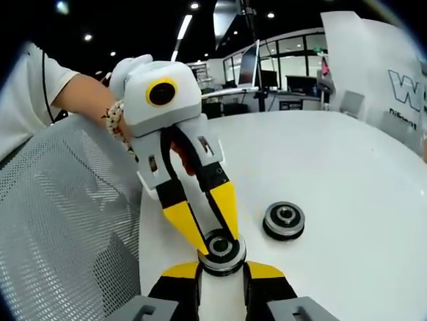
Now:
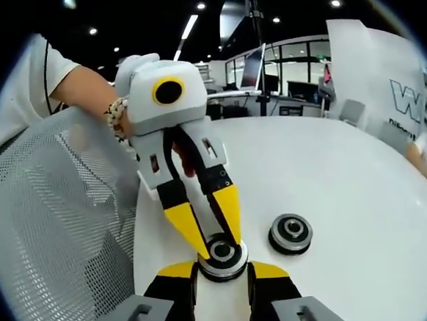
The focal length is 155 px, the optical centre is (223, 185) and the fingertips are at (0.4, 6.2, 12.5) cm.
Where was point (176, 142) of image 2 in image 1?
[175, 142]
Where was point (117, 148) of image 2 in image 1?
[120, 152]
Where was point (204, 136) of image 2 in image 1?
[200, 135]
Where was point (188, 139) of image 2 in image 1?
[185, 138]
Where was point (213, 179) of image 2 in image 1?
[210, 177]
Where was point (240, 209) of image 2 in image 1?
[237, 206]
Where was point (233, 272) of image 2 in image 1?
[231, 266]
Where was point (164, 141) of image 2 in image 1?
[161, 141]
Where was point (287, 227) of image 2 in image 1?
[279, 214]
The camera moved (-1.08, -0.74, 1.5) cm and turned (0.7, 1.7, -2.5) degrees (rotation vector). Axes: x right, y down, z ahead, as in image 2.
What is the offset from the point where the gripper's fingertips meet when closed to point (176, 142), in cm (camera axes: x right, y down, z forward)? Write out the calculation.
Match in image 1: (175, 142)
Lens distortion: small
Without the rotation = (175, 142) rotated by (-0.7, -1.7, 2.5) degrees = (172, 141)
Disparity in x = 172 − 176 = -4 px, too small to triangulate
Estimated depth ≈ 15.5 cm
Right of the camera ≈ -4.9 cm
Down from the camera ≈ -4.5 cm
Offset = (right, down, depth) − fingertips = (-4.9, -4.5, 15.5) − (0.4, 6.2, 12.5) = (-5.3, -10.7, 3.0) cm
Between the fingers? no
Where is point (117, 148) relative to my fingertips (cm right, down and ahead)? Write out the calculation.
Match in image 1: (120, 152)
Lens distortion: too large to triangulate
Estimated depth ≈ 23.1 cm
Right of the camera ≈ -19.5 cm
Down from the camera ≈ -6.7 cm
Offset = (right, down, depth) − fingertips = (-19.5, -6.7, 23.1) − (0.4, 6.2, 12.5) = (-19.9, -12.9, 10.6) cm
Between the fingers? no
